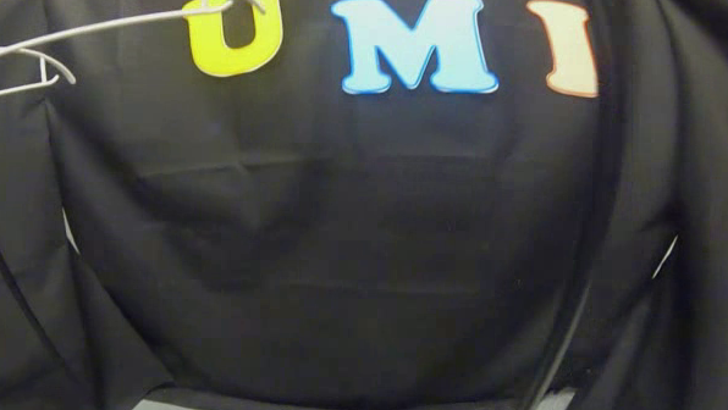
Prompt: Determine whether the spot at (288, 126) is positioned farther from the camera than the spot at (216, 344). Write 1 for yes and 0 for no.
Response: 0

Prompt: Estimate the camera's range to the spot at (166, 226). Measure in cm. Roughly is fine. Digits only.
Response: 94

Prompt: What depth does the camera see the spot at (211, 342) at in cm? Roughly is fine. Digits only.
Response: 103

